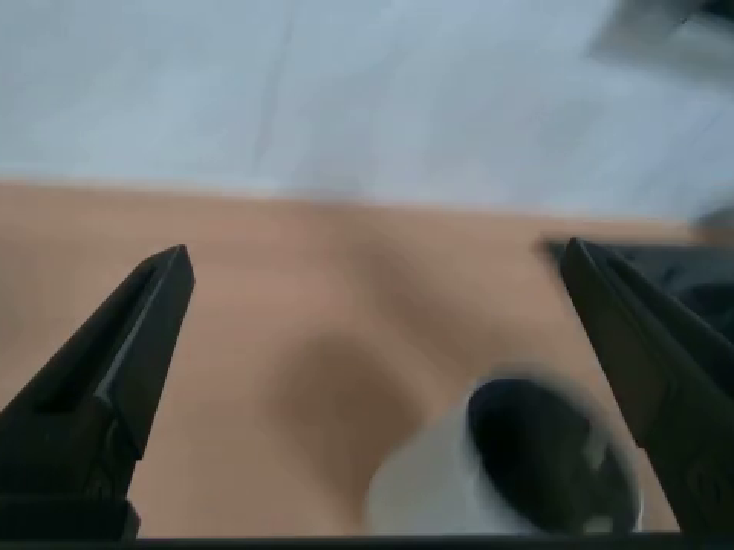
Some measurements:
Range to the spot at pixel x=733, y=113? Roughly is fine. Spell it out.
Thirty-five inches.

How far does the camera sit from the spot at pixel x=419, y=275? Roughly is fine. Spell it out.
Thirty inches.

Estimate how far from the lens the spot at pixel x=153, y=207 is. Roughly is fine. Spell it out.
Twenty-six inches.

Estimate the distance from the camera to the spot at pixel x=98, y=252. Roughly is fine. Spell it out.
Twenty-three inches.

distance camera the spot at pixel x=424, y=49
Roughly is fine. Spell it out.
Twenty-six inches.

How far away does the spot at pixel x=198, y=313 sit from the point where this was shot? Roughly is fine. Spell it out.
Twenty-three inches.

Is the spot at pixel x=555, y=31 less than 50 inches away from where the picture was taken?
Yes.

Say how far the spot at pixel x=419, y=275 is from the spot at pixel x=424, y=49. Roughly is fine. Spell it out.
Thirteen inches.

